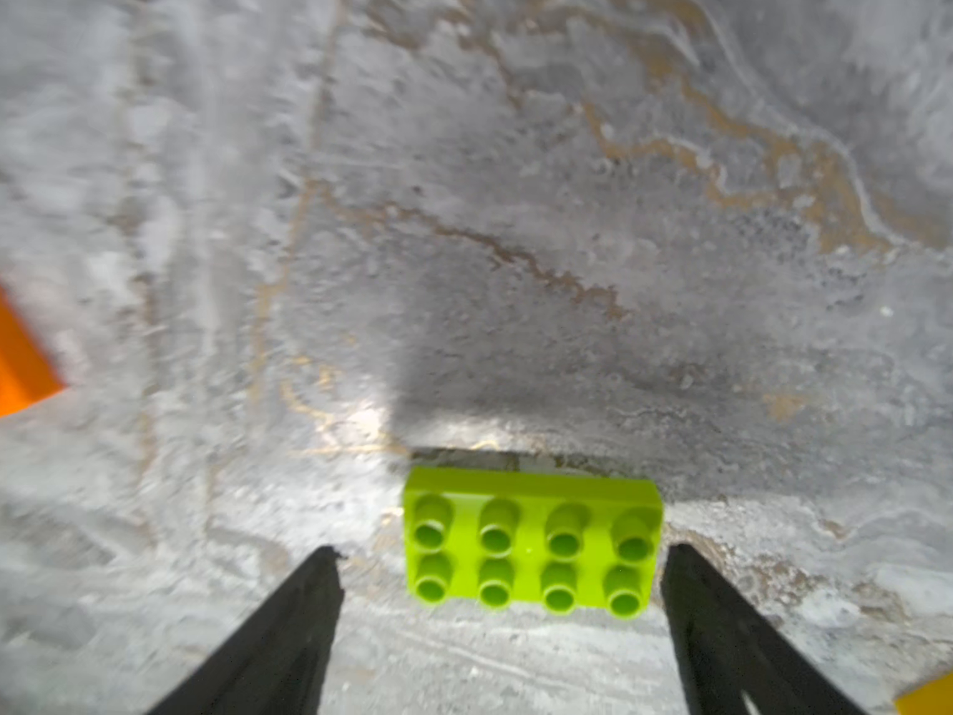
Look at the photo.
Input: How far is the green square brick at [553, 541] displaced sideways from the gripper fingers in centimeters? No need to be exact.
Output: 1 centimeter to the right
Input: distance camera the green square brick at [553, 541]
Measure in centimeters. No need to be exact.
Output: around 10 centimeters
